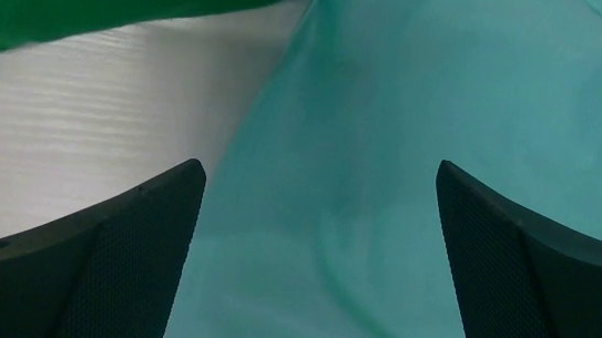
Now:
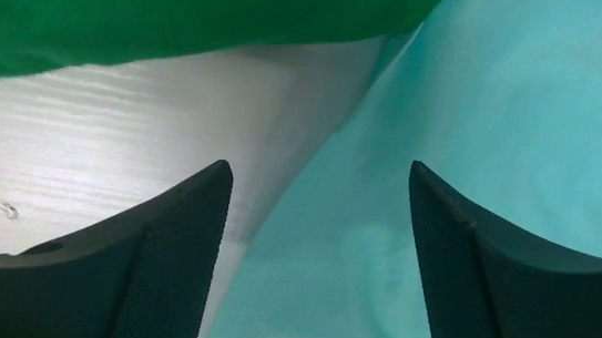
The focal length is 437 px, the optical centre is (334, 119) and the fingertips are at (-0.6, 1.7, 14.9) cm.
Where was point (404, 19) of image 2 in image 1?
out of view
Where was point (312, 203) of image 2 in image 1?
[258, 167]
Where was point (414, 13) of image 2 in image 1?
out of view
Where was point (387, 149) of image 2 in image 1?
[321, 107]
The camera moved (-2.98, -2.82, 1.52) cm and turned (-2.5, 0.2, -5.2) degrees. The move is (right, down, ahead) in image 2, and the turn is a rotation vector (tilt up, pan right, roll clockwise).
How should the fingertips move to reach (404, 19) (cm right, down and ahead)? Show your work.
Same point in image 1: out of view, so can't triangulate
Depth ≈ 14.5 cm
Right of the camera = (x - centre x) * depth / focal length = (404 - 334) * 14.5 / 437 = 2.3 cm
Down from the camera = (y - centre y) * depth / focal length = (19 - 119) * 14.5 / 437 = -3.3 cm
Offset = (right, down, depth) - fingertips = (2.3, -3.3, 14.5) - (-0.6, 1.7, 14.9) = (2.9, -5.0, -0.4) cm
Is that point where the fingertips would close? no
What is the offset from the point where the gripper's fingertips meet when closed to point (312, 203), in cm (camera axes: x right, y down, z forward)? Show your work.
Same point in image 1: (258, 167)
Lens distortion: small
Corrected for the turn = (258, 167) rotated by (2.5, -0.2, 5.2) degrees = (254, 141)
Disparity in y = 141 - 203 = -62 px
Pixels from centre = 141 - 119 = 22 px
Depth = (focal length * move down - pixels from centre * move ahead) / disparity = (437 * (-2.82) - 22 * 1.52) / (-62) = (-1232.34 - 33.44) / (-62) = -1265.78 / (-62) = 20.4 cm
Right of the camera = (x - centre x) * depth / focal length = (312 - 334) * 20.4 / 437 = -1.0 cm
Down from the camera = (y - centre y) * depth / focal length = (203 - 119) * 20.4 / 437 = 3.9 cm
Offset = (right, down, depth) - fingertips = (-1.0, 3.9, 20.4) - (-0.6, 1.7, 14.9) = (-0.4, 2.2, 5.5) cm
Is that point where the fingertips would close? no
